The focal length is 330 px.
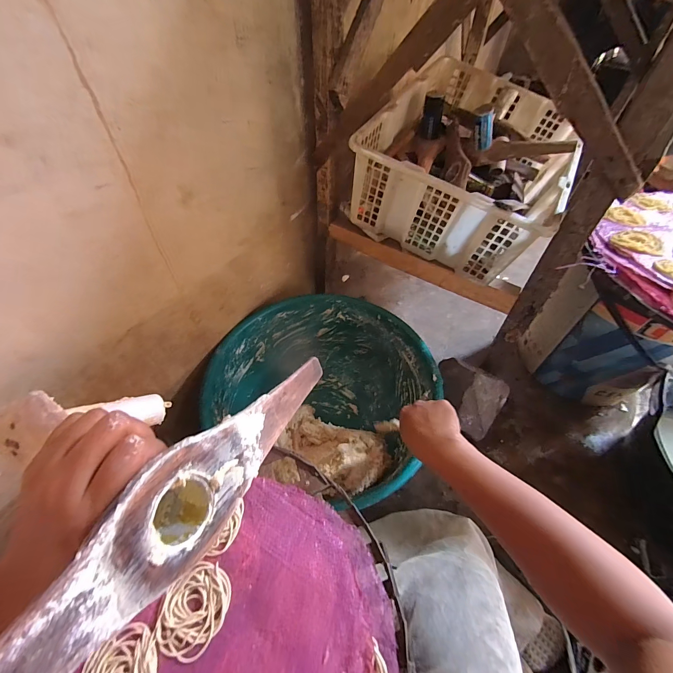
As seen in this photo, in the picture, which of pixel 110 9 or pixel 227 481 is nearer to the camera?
pixel 227 481

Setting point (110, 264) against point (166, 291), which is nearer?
point (110, 264)

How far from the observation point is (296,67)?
0.55 m

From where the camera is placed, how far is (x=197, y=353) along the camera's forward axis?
62.6 centimetres

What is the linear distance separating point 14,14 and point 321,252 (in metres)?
0.60

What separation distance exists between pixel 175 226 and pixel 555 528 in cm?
57.5

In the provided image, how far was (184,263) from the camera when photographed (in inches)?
20.34

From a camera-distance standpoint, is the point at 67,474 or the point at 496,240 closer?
the point at 67,474

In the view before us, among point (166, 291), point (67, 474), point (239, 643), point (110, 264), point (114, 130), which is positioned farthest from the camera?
point (166, 291)

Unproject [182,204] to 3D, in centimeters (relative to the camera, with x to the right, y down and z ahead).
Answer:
(-22.1, -18.8, 47.0)

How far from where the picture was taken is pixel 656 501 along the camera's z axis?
60.9cm

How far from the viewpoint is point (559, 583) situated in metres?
0.28

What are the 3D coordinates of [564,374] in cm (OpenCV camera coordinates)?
(51.5, 8.5, 74.0)

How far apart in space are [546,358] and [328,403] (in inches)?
20.51

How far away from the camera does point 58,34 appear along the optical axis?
29.6 centimetres

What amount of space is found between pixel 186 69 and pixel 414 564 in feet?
2.32

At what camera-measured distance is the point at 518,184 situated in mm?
680

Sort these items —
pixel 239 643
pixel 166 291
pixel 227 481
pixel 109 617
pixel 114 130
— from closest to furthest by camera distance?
pixel 109 617
pixel 227 481
pixel 239 643
pixel 114 130
pixel 166 291

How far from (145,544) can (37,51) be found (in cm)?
41.4

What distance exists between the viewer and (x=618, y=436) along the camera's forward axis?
732 millimetres

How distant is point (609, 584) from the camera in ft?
0.87

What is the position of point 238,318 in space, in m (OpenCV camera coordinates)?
(-0.208, -0.039, 0.695)

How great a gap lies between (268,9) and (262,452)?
0.59 metres
